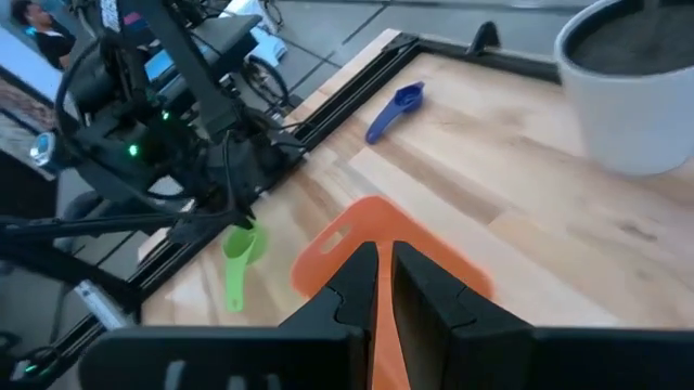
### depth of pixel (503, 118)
510 mm

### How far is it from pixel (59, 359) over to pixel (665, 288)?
911 mm

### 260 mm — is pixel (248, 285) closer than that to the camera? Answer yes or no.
No

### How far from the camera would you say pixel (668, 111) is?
286 mm

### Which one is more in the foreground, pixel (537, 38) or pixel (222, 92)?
Pixel (222, 92)

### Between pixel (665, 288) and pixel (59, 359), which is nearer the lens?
Pixel (665, 288)

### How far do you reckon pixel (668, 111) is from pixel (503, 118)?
231 mm

